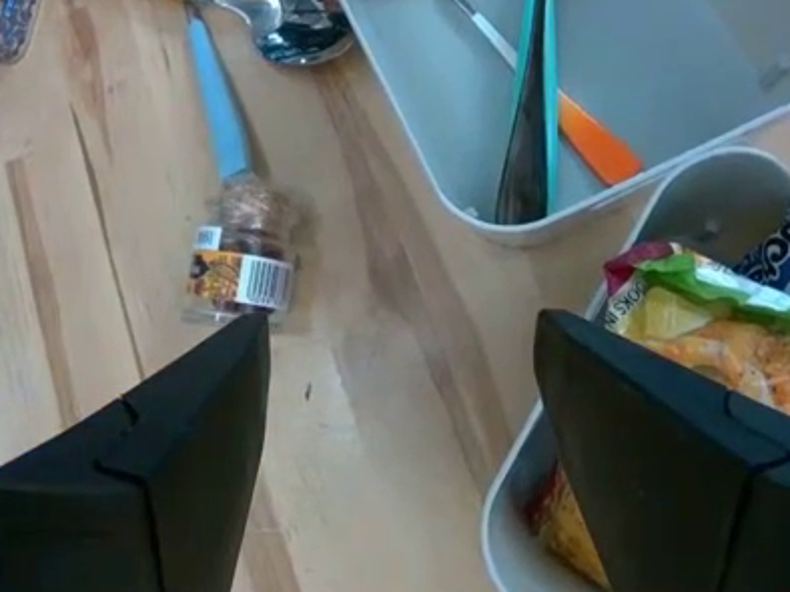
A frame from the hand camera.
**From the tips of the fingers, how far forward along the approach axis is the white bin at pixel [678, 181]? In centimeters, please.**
Something like 7.5 centimeters.

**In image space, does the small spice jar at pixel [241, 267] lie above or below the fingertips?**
The small spice jar at pixel [241, 267] appears above the fingertips in the shot.

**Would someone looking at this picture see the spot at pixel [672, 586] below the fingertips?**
Yes.

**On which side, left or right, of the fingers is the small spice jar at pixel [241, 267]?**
Left, judging by the image.

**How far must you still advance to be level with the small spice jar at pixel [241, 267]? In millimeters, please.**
Close to 130 millimeters.

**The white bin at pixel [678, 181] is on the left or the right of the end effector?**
I'd say right.

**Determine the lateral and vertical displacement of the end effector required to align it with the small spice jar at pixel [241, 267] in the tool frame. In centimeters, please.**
It's 5.3 centimeters to the left and 4.2 centimeters down.

